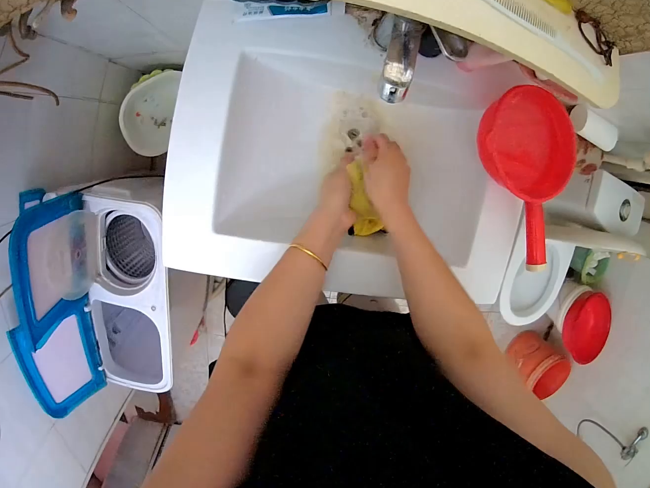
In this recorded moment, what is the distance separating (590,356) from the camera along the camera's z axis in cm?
107.6

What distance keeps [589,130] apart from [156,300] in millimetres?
1053

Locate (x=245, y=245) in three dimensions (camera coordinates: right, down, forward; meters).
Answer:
(-0.119, 0.003, 0.444)

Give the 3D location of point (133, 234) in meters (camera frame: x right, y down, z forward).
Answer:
(-0.594, -0.027, 0.810)

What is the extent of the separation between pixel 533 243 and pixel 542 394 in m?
1.490

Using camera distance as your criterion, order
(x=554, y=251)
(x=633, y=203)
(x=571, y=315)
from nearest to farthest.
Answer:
(x=633, y=203) → (x=554, y=251) → (x=571, y=315)

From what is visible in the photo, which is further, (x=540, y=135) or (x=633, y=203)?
(x=633, y=203)

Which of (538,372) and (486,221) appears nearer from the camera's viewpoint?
(486,221)

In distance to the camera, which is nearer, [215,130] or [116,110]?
[215,130]

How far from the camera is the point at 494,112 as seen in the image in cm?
33.2

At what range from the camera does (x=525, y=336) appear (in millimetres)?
1458

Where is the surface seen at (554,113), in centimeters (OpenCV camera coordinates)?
(32.6, -18.9, 31.5)

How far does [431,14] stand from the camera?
0.176m

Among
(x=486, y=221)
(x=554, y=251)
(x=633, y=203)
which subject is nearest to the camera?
(x=486, y=221)

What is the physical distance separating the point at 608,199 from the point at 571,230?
12.49 inches

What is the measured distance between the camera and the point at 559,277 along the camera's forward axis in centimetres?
98.5

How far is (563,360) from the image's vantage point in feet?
3.807

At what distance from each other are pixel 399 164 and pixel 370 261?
186 mm

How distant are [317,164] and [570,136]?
448 millimetres

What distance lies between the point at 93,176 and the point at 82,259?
0.325 m

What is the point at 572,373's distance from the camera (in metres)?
1.143

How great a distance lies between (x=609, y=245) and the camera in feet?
2.930

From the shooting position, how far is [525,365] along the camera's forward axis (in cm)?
131.0
